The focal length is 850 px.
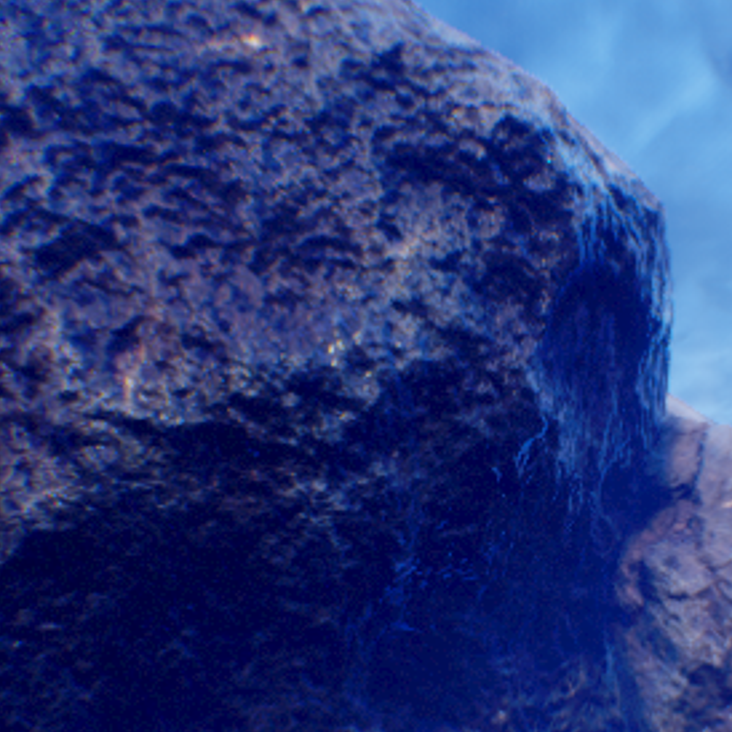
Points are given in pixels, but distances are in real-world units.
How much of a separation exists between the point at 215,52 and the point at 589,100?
10455 millimetres

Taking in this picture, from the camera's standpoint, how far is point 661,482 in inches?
208

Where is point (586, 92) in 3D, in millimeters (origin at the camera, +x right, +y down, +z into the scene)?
(3374, -3996, 13251)

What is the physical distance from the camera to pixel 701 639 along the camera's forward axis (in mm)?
4487

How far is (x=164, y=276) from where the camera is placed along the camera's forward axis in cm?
367

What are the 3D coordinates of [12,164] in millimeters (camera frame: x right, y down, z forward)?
(-1276, -707, 3757)

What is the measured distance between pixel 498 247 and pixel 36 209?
1.85 meters

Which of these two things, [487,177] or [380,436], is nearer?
[380,436]

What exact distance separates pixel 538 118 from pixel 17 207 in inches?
86.8

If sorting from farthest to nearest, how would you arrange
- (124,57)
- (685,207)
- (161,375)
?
(685,207) > (124,57) > (161,375)

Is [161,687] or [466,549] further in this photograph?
[466,549]

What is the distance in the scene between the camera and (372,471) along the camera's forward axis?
3735mm

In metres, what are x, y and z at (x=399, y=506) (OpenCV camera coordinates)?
(0.16, 0.64, 3.83)

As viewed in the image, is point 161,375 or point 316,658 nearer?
point 161,375

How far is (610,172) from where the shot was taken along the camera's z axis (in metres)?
4.42

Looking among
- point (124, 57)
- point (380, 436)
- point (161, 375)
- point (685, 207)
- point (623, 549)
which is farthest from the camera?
point (685, 207)

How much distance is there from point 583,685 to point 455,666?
101cm

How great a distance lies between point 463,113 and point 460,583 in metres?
2.29

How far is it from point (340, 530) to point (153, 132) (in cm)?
178

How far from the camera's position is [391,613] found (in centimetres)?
435

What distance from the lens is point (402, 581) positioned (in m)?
4.17

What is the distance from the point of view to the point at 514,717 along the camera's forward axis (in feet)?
15.6

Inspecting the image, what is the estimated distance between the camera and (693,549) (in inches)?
189
